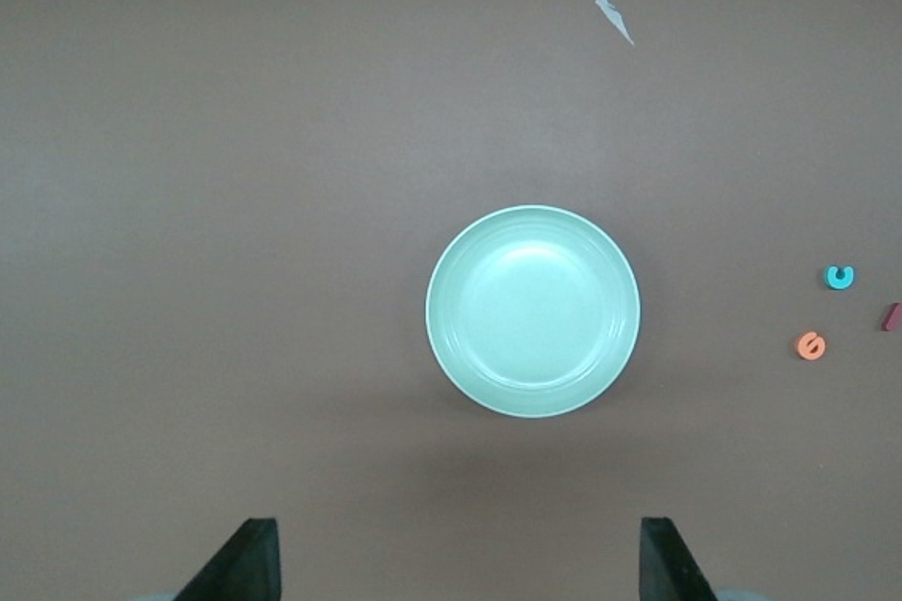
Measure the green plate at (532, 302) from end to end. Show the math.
Real span ≈ 19.6 cm
Edge pixels: (426, 311), (639, 311)
Apparent span = 639 - 426 = 213 px
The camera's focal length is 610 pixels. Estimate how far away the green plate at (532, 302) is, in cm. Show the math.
Depth = focal length · real span / apparent span = 610 · 19.6 / 213 = 56.1 cm
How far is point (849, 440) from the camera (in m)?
0.593
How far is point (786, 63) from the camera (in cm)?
56.5
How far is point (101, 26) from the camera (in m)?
0.574
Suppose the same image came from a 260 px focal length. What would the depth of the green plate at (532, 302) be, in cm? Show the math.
Depth = focal length · real span / apparent span = 260 · 19.6 / 213 = 23.9 cm
